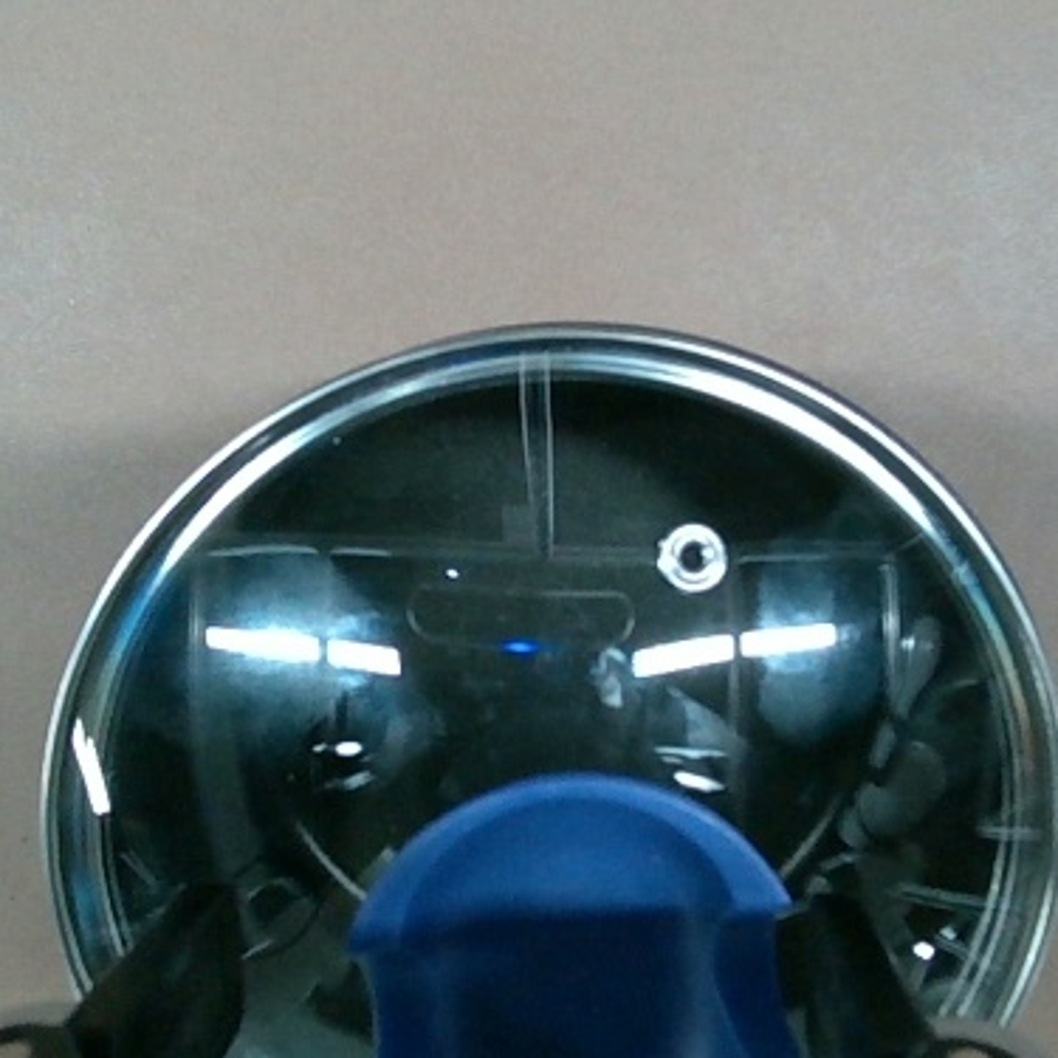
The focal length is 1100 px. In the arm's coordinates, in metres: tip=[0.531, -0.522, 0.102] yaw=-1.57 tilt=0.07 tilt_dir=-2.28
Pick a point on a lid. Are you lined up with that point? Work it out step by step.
Lid: at (531, 551)
Going straight down, the gripper lands at: (524, 964)
Gap right in the picture ≈ 0.003 m
Gap up in the picture ≈ 0.059 m
Picture right, in the arm's axes = (cos(yaw), sin(yaw)) = (cos(-1.57), sin(-1.57)) = (0.001, -1.000)
Picture up, in the arm's axes = (-sin(yaw), cos(yaw)) = (1.000, 0.001)
Move = gap right × picture right + gap up × picture up = 0.003 × (0.001, -1.000) + 0.059 × (1.000, 0.001) = (0.059, -0.003) m
New position = tip + move = (0.531, -0.522) + (0.059, -0.003) = (0.590, -0.525) m
Length of the move = √(0.059² + (-0.003)²) = 0.059 m
Lined up (within 0.02 m)? 0.059 ≥ 0.02, so no
